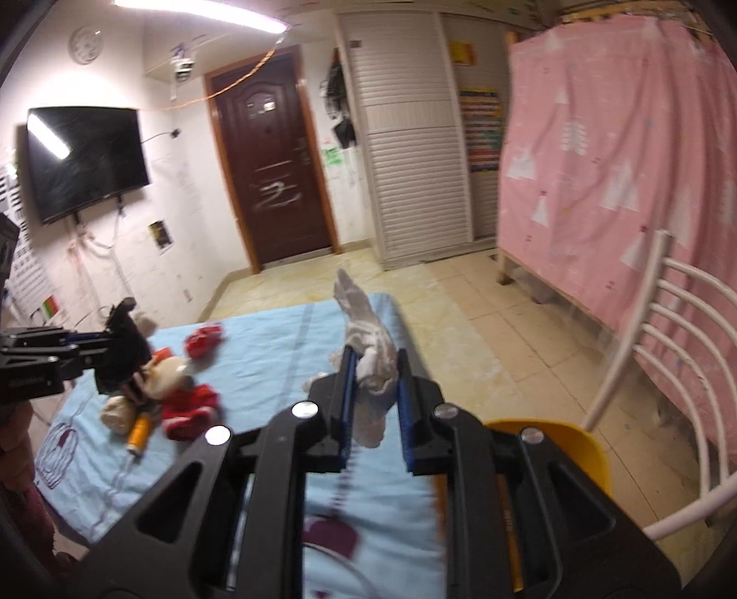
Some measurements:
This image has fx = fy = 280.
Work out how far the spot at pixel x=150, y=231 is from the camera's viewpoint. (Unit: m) Around 1.36 m.
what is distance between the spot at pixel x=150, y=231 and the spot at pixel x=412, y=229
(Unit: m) Around 1.82 m.
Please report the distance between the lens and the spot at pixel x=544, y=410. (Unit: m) Around 0.88 m.
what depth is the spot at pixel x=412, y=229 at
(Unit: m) Around 2.03 m.
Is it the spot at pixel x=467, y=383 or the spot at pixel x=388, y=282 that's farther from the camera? The spot at pixel x=388, y=282.
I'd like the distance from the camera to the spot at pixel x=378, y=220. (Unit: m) Around 1.95 m.
